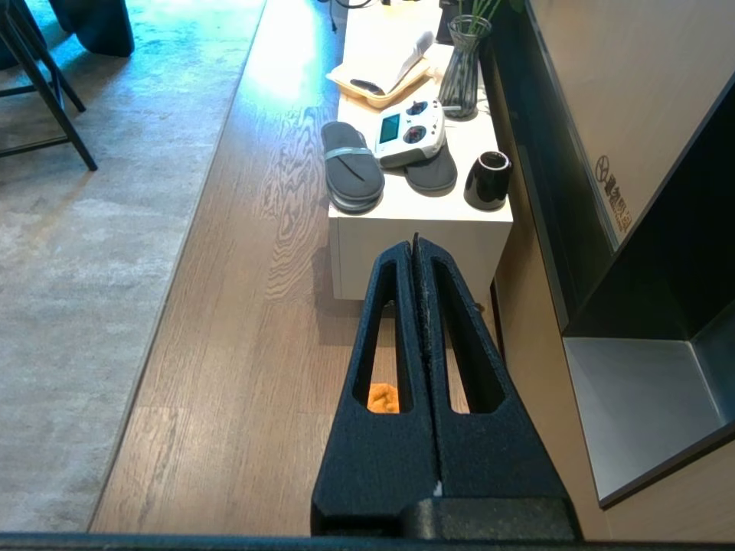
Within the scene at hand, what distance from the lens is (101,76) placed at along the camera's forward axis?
201.4 centimetres

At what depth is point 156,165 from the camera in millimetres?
1687

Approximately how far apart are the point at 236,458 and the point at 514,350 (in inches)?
26.90

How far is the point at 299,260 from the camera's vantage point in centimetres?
145.1

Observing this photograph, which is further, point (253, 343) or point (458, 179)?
point (253, 343)

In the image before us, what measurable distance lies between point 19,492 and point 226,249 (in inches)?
30.04

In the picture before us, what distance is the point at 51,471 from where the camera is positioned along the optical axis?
1070 millimetres

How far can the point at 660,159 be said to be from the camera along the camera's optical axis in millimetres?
626

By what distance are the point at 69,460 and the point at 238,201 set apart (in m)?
0.865

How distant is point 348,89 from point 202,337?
74.3 centimetres

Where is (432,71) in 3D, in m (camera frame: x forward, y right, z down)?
(1.319, 0.173, -0.552)

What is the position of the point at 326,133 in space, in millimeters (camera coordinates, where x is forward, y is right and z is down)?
(1135, -98, -329)

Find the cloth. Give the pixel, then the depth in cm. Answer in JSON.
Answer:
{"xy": [382, 398], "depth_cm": 119.7}

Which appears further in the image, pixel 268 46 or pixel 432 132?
pixel 268 46

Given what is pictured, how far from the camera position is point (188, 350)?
1.266 metres

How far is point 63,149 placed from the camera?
1.725 m

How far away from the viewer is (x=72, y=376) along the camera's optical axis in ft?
3.967

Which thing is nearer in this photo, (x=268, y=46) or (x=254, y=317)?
(x=254, y=317)
